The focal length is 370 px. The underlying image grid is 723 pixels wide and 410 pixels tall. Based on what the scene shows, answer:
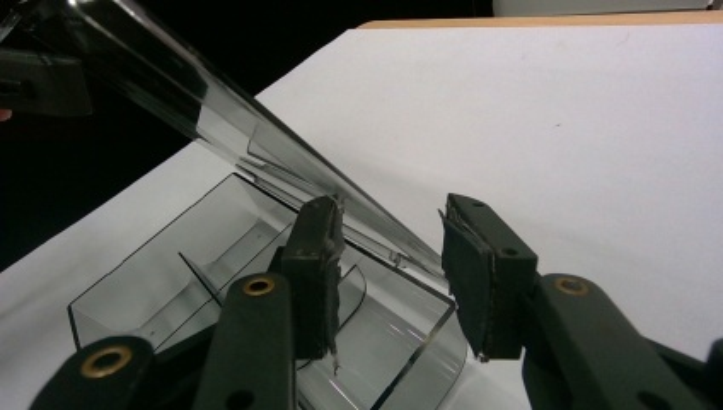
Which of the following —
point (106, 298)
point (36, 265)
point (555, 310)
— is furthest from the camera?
point (36, 265)

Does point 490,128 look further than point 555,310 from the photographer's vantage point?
Yes

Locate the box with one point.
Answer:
[156,291]

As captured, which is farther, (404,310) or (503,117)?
(503,117)

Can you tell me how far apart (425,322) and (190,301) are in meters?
0.16

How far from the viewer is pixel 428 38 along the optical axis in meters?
0.40

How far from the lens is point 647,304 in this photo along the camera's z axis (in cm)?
14.6

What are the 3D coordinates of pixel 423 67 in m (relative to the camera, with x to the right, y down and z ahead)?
(0.061, -0.132, 0.357)

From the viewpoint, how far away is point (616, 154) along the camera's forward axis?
0.20 m

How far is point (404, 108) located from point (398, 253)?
20.2 centimetres

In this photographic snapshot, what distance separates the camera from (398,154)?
27.5cm

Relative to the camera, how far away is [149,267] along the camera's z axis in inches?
9.00

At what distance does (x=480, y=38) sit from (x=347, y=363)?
0.32m

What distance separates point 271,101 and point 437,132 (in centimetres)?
23.6

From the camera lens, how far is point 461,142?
0.847 feet

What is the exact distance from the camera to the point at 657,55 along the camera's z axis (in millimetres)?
250

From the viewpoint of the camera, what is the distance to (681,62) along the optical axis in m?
0.24

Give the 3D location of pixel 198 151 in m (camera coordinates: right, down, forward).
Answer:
(-0.181, -0.059, 0.413)
